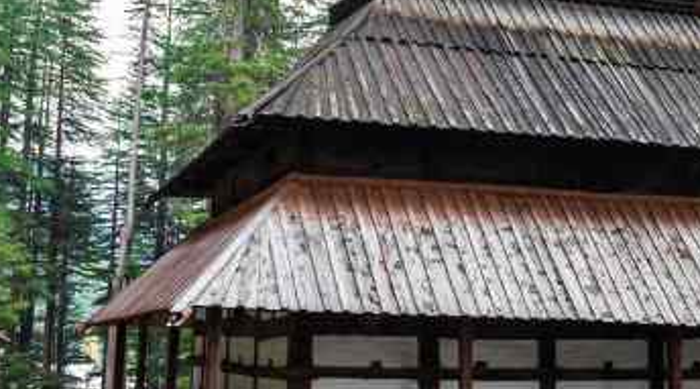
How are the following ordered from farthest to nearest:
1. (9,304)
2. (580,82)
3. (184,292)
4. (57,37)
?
1. (57,37)
2. (9,304)
3. (580,82)
4. (184,292)

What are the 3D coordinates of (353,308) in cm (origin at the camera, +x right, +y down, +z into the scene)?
(5, 122, 1179)

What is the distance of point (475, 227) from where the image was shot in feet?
45.1

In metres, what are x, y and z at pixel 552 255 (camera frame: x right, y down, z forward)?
(2.55, 0.77, 13.50)

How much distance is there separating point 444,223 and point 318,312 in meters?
2.69

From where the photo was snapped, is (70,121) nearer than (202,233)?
No

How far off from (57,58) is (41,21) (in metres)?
2.37

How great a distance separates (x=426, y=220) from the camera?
44.9 feet

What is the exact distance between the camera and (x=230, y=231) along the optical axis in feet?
48.0

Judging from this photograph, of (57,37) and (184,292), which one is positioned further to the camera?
(57,37)

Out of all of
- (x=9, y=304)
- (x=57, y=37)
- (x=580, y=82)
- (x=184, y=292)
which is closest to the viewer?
(x=184, y=292)

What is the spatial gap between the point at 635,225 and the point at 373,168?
3649 mm

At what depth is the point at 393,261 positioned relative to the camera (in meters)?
12.9

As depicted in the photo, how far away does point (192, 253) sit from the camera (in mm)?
16272

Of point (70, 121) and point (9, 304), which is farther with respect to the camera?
point (70, 121)

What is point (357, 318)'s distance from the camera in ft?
43.2

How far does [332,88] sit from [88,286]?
151 feet

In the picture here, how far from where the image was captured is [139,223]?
6266cm

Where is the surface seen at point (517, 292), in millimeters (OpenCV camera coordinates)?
(1984, 1155, 12695)

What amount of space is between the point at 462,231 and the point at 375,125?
1726 mm

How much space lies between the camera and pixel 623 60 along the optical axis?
16.2 meters

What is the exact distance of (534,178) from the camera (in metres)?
15.0

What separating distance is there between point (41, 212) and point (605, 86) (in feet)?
146
